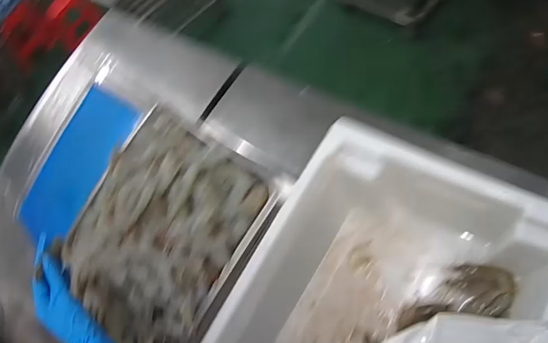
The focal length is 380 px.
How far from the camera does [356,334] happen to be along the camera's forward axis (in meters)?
0.622

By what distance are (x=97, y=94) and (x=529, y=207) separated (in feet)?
3.508

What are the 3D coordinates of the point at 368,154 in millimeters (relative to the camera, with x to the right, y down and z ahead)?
(137, -25, 546)

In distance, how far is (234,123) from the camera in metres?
0.903

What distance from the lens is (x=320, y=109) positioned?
2.764ft

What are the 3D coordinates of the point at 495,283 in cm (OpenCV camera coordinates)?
(35.0, 20.5, 54.2)

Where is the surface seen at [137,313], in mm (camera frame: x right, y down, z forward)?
(-217, 218, 531)

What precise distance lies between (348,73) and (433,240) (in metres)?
1.319

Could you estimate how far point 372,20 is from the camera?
1.813 metres

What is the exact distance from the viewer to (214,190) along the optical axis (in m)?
0.595

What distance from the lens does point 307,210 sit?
577 millimetres

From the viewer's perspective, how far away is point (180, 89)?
3.644 feet

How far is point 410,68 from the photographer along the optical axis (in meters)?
1.734

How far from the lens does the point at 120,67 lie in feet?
4.083
